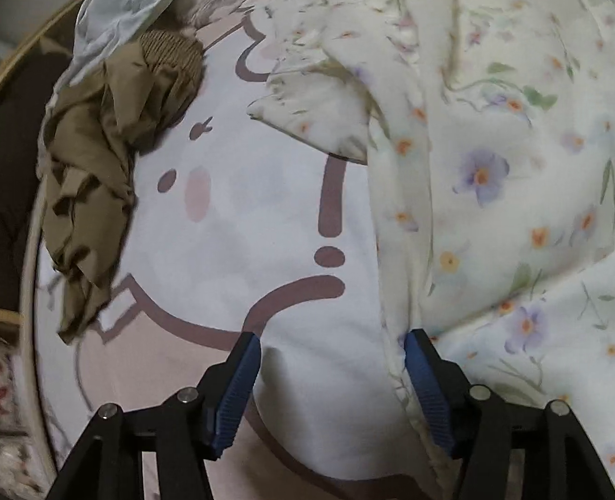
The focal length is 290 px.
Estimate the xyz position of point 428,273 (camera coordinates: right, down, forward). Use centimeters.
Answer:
(4.9, 0.9, 11.0)

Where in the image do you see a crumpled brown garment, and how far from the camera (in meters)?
(95, 186), 0.202 meters

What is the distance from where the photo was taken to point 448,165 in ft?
0.345

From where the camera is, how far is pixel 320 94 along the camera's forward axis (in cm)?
15.5

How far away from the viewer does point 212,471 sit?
135 mm

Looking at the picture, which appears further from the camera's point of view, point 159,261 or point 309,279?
point 159,261

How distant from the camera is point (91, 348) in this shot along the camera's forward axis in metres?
0.227

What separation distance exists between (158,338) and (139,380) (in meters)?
0.044

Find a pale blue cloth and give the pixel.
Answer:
(133, 2)

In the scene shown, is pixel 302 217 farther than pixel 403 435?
Yes

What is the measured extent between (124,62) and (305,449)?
0.341 m

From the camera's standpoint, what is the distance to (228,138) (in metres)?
0.208

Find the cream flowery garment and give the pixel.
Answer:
[495, 167]

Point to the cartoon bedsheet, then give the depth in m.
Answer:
[246, 233], 0.171 m

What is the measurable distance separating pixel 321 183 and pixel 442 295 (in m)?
0.085

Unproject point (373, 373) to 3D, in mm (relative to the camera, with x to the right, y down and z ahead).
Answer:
(29, 55, 119)

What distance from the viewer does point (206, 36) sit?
33.0 cm

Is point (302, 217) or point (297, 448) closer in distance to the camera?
point (297, 448)

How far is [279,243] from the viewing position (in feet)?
0.518

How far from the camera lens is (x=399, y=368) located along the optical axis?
0.107 m

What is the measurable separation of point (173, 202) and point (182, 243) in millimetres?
43
